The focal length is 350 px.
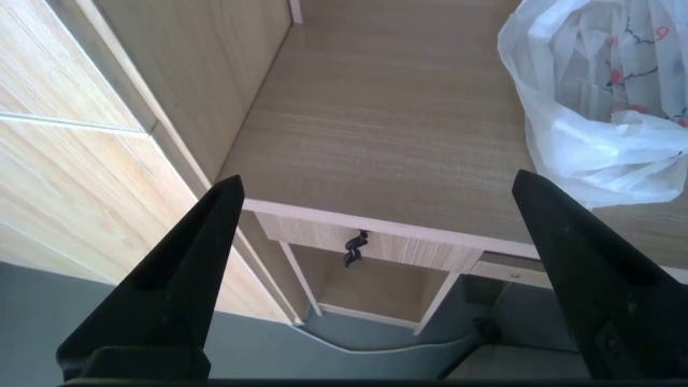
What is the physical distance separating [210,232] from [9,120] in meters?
0.352

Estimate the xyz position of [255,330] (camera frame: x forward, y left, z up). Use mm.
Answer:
(984, 252, -377)

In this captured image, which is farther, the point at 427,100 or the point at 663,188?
the point at 427,100

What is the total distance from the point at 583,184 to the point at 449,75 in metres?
0.220

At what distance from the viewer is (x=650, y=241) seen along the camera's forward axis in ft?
1.135

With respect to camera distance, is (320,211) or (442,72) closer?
(320,211)

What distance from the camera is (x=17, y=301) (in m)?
1.057

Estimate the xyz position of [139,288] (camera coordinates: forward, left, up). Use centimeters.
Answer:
(8.1, 4.8, -2.1)

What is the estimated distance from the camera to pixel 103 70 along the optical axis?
0.804ft

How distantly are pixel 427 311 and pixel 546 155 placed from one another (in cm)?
48.3

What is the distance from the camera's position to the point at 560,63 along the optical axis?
16.64 inches

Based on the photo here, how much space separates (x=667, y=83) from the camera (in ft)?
1.129

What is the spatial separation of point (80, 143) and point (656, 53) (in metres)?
0.570

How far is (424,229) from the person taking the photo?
365 mm

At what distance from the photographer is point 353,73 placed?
18.87 inches

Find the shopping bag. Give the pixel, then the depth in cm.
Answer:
(602, 97), 38.7 cm

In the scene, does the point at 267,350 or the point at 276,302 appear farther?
the point at 267,350

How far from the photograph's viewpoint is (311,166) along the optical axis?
405 millimetres
